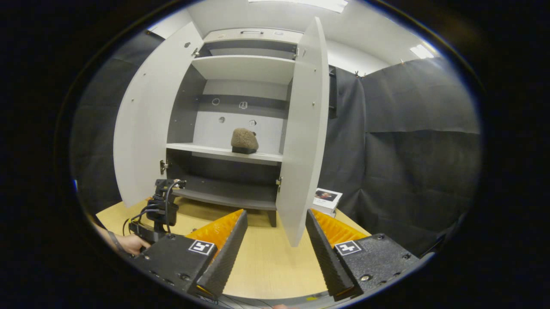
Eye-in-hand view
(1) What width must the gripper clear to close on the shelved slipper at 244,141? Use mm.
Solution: 83 mm
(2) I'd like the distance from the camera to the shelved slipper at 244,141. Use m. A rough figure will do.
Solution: 0.40 m
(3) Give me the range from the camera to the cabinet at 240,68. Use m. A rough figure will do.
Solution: 0.50 m
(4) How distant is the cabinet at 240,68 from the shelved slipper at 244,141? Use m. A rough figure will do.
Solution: 0.44 m
